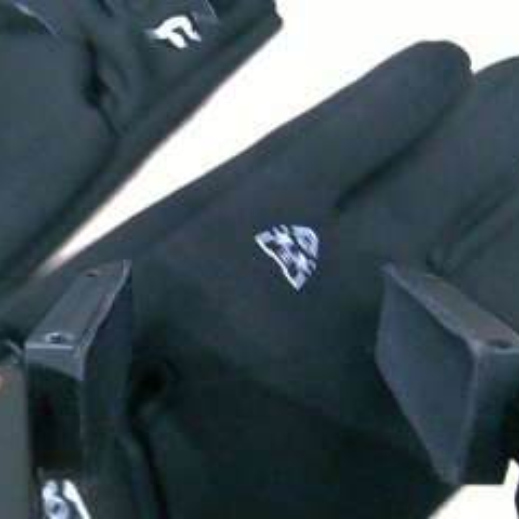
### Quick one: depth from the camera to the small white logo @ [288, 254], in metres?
roughly 0.107 m

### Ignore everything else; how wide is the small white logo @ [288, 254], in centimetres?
roughly 1.2 cm

